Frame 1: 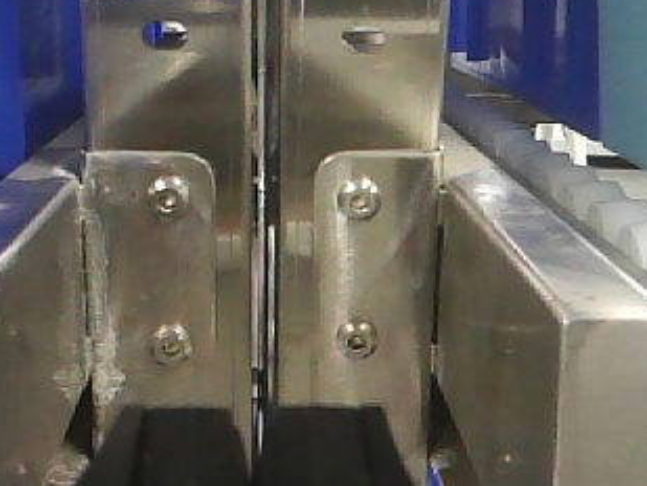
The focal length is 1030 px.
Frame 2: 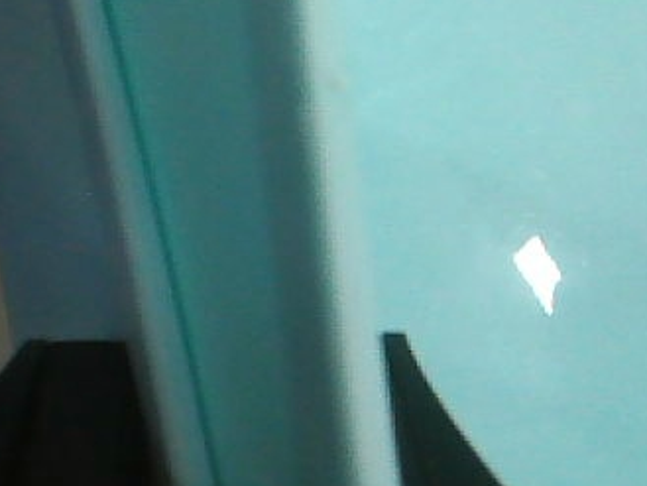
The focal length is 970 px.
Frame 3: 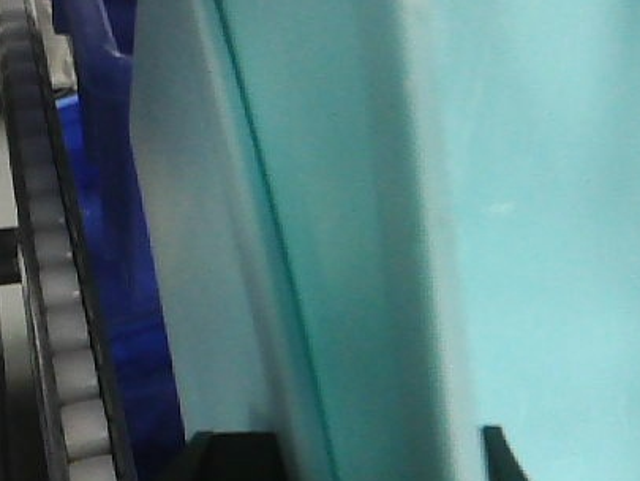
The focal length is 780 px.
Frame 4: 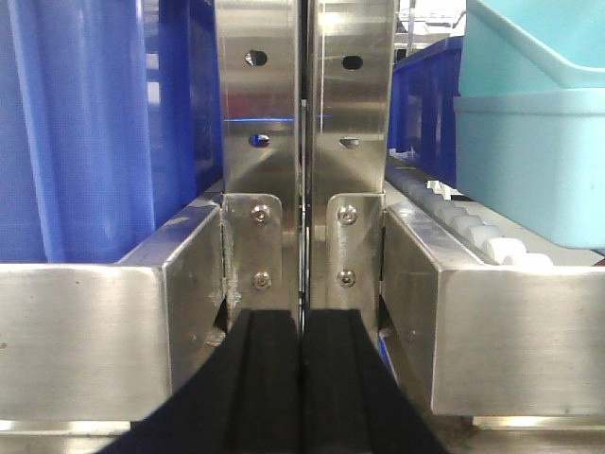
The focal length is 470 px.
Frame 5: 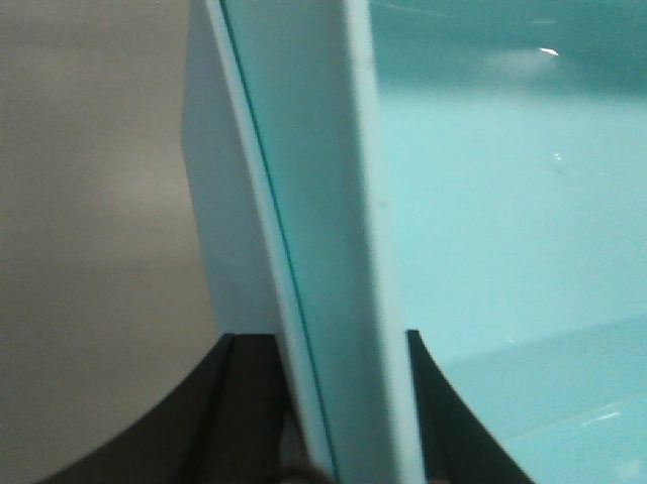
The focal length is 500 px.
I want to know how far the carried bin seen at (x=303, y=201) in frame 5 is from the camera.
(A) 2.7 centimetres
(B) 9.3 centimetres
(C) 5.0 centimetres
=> (B)
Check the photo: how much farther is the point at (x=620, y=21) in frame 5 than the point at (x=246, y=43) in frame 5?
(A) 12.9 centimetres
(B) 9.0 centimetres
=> (A)
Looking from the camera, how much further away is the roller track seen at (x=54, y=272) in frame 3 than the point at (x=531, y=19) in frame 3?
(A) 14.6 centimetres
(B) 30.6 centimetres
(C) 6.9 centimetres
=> (B)
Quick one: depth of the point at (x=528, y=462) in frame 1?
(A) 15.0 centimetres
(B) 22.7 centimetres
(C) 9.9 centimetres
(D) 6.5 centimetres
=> (B)
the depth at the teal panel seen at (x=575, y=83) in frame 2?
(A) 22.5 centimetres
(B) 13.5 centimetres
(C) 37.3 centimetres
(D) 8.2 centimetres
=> (A)
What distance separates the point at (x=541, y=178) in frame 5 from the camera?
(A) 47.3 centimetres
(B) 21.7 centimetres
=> (B)
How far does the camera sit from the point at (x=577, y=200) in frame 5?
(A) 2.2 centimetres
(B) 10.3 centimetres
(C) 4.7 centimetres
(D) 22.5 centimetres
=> (D)
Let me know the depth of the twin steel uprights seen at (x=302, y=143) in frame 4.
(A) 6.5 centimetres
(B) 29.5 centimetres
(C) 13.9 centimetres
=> (B)
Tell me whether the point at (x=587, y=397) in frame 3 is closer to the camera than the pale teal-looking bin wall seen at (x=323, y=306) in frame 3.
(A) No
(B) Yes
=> (A)
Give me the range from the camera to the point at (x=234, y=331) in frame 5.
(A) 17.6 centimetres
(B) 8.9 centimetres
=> (A)
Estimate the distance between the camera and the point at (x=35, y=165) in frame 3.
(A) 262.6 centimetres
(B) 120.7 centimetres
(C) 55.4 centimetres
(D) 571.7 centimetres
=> (C)
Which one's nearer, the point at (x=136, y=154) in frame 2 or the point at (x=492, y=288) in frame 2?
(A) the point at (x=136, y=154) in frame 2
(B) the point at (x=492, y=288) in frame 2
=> (A)
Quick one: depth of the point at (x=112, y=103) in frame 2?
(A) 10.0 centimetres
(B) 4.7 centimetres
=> (A)
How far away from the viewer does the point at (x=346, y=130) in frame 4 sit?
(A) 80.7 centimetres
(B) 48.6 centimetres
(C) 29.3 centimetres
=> (C)
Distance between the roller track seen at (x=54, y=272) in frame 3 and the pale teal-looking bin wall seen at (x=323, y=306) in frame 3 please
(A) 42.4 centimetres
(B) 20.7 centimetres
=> (A)
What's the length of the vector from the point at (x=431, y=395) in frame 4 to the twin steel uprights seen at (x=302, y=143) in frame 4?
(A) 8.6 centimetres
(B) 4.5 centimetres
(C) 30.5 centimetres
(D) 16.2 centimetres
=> (D)
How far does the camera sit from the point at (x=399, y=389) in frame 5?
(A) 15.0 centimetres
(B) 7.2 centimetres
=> (B)
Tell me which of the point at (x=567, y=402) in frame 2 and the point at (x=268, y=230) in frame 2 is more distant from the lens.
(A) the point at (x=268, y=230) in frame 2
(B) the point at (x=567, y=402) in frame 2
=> (B)
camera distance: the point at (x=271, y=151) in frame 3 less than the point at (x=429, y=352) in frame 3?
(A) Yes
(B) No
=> (B)
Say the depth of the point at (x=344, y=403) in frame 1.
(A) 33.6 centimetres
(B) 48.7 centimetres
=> (A)
